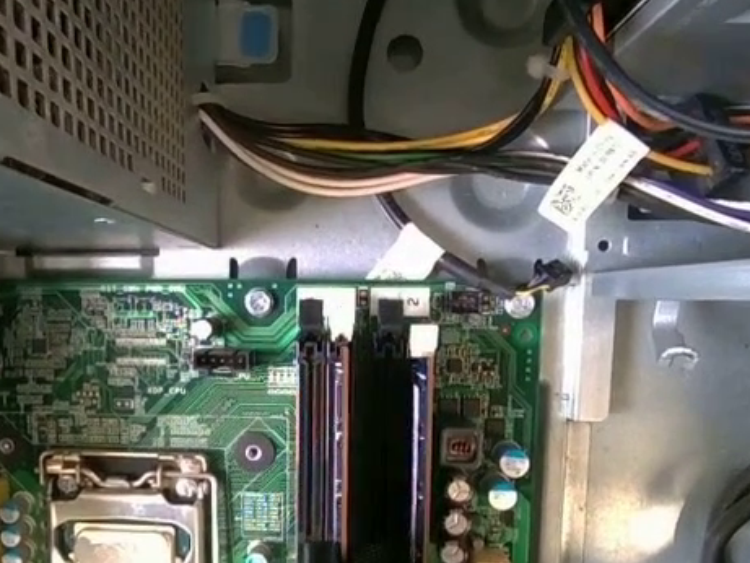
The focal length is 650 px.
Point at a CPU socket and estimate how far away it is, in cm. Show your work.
Location: (132, 514)
Opposite edges: (52, 556), (214, 541)
Span in the image = √((214 − 52)² + (556 − 541)²) = 163 px
True span ≈ 4.9 cm
Distance = focal length × true span / span in the image = 650 × 4.9 / 163 = 19.5 cm
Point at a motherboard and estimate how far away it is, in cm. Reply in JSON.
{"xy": [20, 471], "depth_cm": 19.3}
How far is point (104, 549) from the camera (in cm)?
18.9
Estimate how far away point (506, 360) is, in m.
0.180
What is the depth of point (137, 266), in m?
0.188
